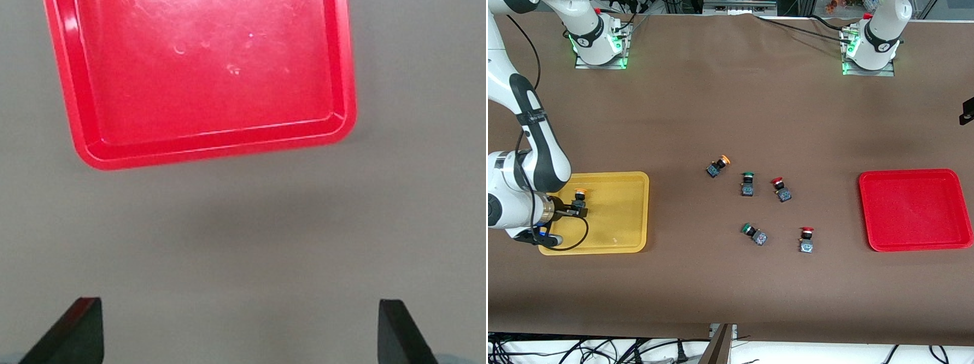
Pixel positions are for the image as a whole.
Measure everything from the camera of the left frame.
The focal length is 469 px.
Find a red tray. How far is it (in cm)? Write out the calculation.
Position in the image: (202, 37)
Edges: (55, 56), (349, 21)
Apparent size = √((349 − 55)² + (56 − 21)²) = 296 px
Physical size ≈ 33.1 cm
Depth = focal length × physical size / apparent size = 469 × 33.1 / 296 = 52.4 cm
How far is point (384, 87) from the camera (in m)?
0.567
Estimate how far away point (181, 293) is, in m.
0.614
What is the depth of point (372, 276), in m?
0.617
